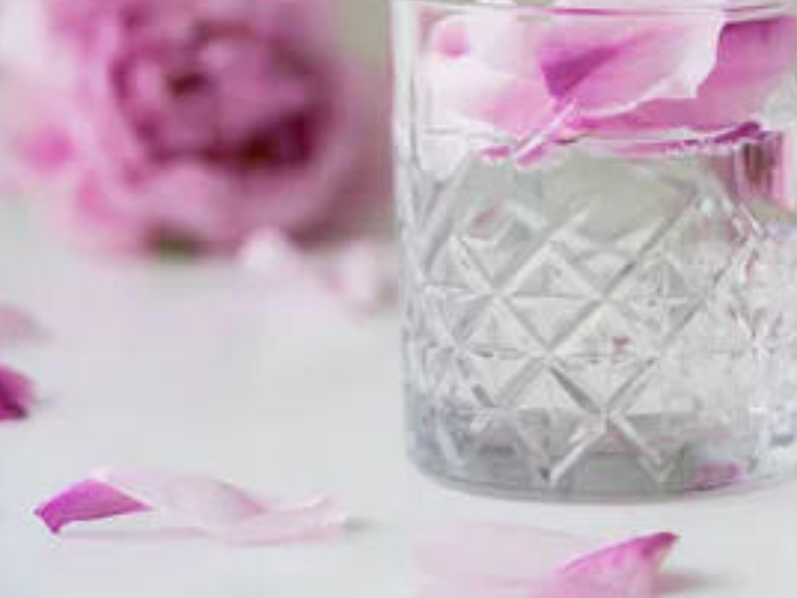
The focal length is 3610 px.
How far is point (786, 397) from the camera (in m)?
0.72
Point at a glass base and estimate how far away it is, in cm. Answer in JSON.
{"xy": [590, 456], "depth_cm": 69.7}
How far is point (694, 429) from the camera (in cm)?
70.3
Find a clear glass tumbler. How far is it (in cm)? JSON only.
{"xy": [596, 248], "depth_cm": 69.2}
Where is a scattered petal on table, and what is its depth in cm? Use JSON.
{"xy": [191, 507], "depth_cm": 67.8}
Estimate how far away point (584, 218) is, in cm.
69.3
